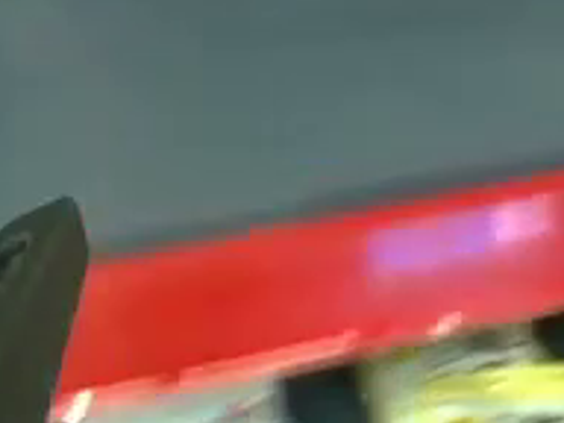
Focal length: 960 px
What distance separates the point at (183, 80) from the camera? Give it in mm. Leave out the unit.
307

Please tell me whether the point at (439, 257) or the point at (16, 98) is farther from the camera.
point at (16, 98)

Depth reading at the point at (445, 83)? Give it in mm. Leave out the unit.
292

Let me know the depth of the point at (550, 116). Give it in mm. Leave out the unit.
275

What is the distance between the camera and the point at (374, 324)? Give it in mm. Leave out the unit.
263

